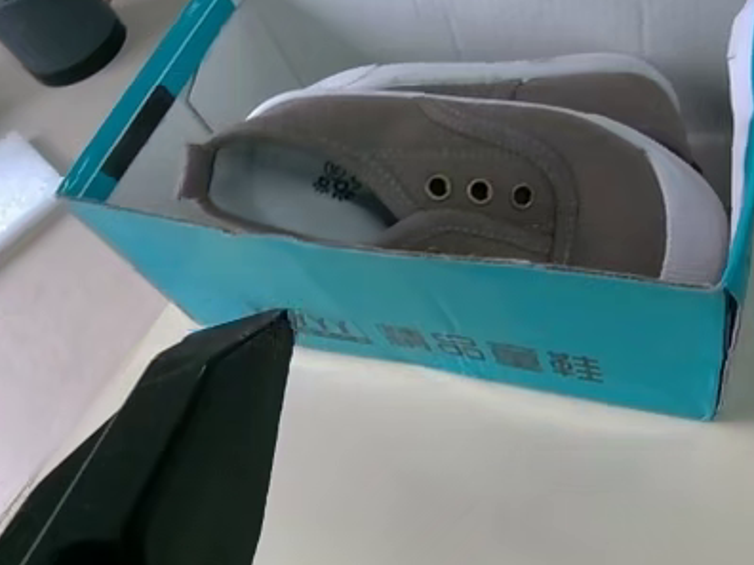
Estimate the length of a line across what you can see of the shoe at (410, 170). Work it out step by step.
Physical size: about 16.4 cm
Opposite edges: (191, 146), (719, 205)
Size in the image = sqrt((719 - 191)^2 + (205 - 146)^2) = 531 px
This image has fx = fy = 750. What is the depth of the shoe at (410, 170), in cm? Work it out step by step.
Distance = focal length * physical size / size in the image = 750 * 16.4 / 531 = 23.2 cm
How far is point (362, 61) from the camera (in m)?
0.326
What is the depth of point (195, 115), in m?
0.294
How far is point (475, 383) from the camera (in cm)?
27.6
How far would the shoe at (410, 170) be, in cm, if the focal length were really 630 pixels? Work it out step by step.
Distance = focal length * physical size / size in the image = 630 * 16.4 / 531 = 19.5 cm
